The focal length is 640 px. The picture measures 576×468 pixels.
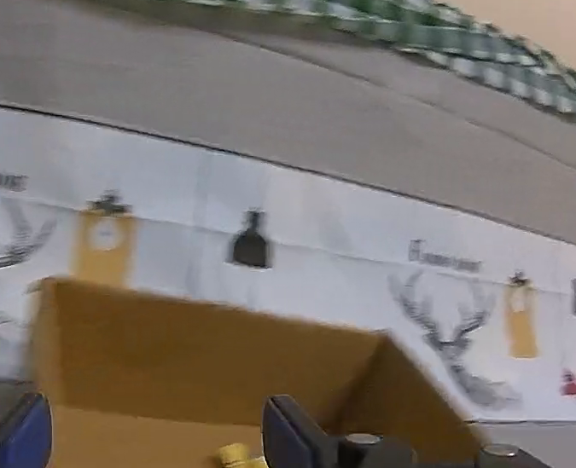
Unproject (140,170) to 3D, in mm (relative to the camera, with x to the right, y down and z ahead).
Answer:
(-150, -66, 638)

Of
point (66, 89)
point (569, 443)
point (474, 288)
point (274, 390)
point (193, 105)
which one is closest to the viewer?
point (274, 390)

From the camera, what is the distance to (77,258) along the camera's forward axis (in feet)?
1.993

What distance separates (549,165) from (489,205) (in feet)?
0.531

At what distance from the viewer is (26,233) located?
1.934 feet

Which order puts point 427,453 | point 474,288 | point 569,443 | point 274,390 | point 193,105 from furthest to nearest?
1. point 474,288
2. point 569,443
3. point 193,105
4. point 274,390
5. point 427,453

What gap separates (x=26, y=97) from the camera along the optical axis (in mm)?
575

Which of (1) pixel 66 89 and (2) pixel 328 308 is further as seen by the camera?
(2) pixel 328 308

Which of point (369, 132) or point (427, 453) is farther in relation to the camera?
point (369, 132)

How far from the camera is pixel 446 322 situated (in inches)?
32.08

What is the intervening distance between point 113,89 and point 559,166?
2.354 ft

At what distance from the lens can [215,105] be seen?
673 mm

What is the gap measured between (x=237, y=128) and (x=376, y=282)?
25.5cm

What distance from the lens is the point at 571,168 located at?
38.96 inches

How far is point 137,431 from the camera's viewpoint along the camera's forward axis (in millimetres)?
425

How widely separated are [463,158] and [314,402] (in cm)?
48.5

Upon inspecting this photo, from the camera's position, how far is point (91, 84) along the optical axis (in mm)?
604

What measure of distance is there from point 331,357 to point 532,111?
633 mm

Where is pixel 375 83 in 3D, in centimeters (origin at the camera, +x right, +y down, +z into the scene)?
(11.3, -18.4, 77.1)

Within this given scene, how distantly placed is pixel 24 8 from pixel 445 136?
1.810ft

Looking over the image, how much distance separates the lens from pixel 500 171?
897 mm

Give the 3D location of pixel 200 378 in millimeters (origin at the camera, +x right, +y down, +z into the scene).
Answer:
(-61, 104, 446)

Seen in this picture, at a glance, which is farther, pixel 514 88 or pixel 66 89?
pixel 514 88
